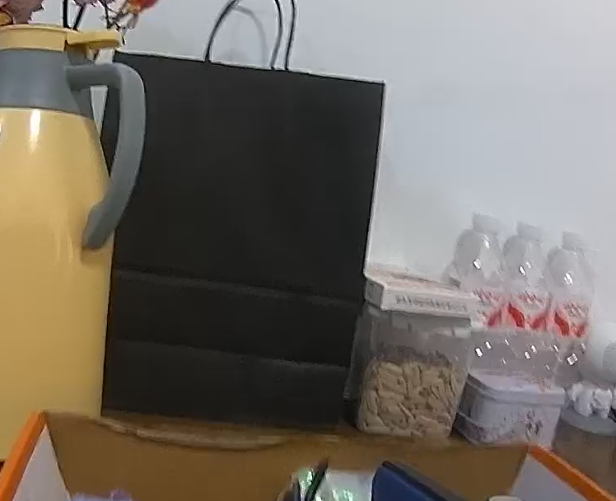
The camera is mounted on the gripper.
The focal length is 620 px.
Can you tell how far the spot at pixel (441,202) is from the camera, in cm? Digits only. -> 70.0
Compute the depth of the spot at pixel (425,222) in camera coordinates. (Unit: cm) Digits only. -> 69.9
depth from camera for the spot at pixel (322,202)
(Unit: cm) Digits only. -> 55.8
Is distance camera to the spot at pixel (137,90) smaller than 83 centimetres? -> yes
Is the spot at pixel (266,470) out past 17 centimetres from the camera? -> yes
